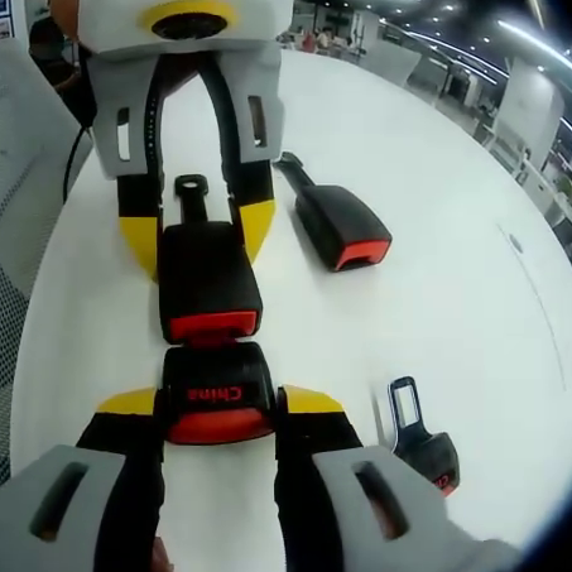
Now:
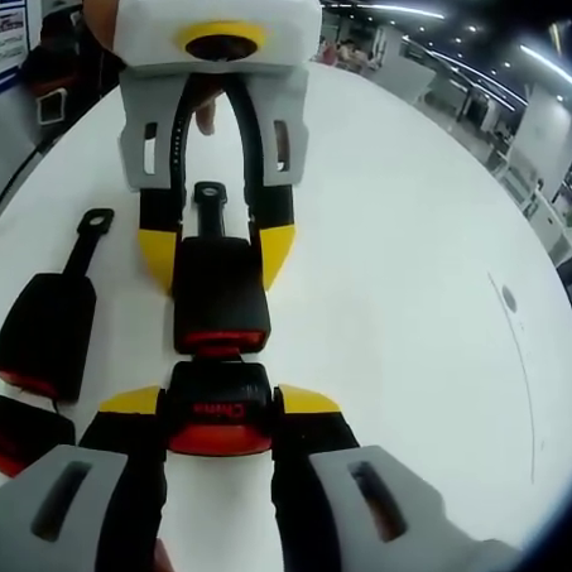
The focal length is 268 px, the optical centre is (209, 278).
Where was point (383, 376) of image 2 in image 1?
[438, 296]
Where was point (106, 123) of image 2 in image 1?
hidden
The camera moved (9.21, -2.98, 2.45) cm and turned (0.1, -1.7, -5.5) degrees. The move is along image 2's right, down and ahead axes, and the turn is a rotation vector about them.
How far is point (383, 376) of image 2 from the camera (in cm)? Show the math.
In image 1: (438, 296)
Lens distortion: too large to triangulate
Estimated depth ≈ 14.6 cm
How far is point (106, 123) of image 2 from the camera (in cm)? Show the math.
In image 1: hidden, so can't triangulate
Estimated depth ≈ 33.6 cm
